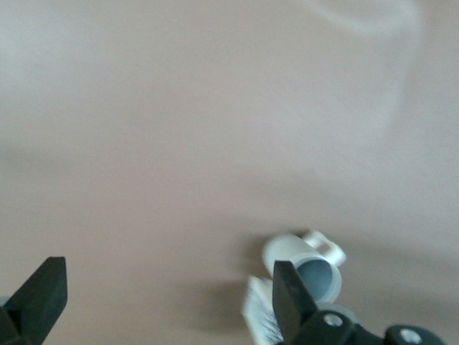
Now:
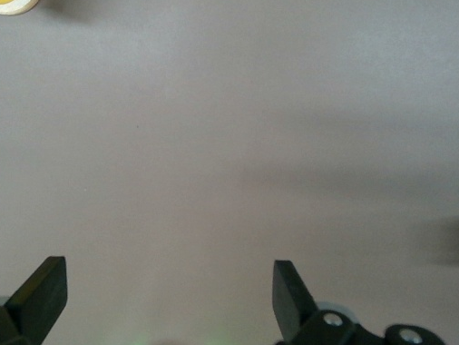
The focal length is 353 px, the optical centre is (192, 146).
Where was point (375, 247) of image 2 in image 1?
[130, 303]
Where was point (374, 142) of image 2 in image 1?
[140, 189]
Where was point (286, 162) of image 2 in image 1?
[45, 193]
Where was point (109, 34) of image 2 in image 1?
out of view
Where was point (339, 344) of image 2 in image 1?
on the gripper
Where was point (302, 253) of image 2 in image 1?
hidden
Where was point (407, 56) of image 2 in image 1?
[182, 108]
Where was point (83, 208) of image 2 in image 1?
out of view
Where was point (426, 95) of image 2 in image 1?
[197, 151]
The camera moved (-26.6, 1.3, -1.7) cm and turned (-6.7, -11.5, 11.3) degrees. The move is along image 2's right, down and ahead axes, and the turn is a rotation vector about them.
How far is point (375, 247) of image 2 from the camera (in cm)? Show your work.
Match in image 1: (130, 303)
Lens distortion: small
Corrected for the turn = (130, 303) rotated by (6.7, 11.5, -11.3) degrees = (229, 257)
Shift in x = 229 - 375 = -146 px
Pixels from centre = 229 - 192 = 37 px
Depth = (focal length * move right - pixels from centre * move ahead) / shift = (353 * (-26.6) - 37 * (-1.7)) / (-146) = (-9389.8 - (-62.9)) / (-146) = -9326.9 / (-146) = 63.9 cm
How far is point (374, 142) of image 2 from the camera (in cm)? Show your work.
Match in image 1: (140, 189)
Lens distortion: small
Corrected for the turn = (140, 189) rotated by (6.7, 11.5, -11.3) degrees = (216, 150)
Shift in x = 216 - 374 = -158 px
Pixels from centre = 216 - 192 = 24 px
Depth = (focal length * move right - pixels from centre * move ahead) / shift = (353 * (-26.6) - 24 * (-1.7)) / (-158) = (-9389.8 - (-40.8)) / (-158) = -9349 / (-158) = 59.2 cm
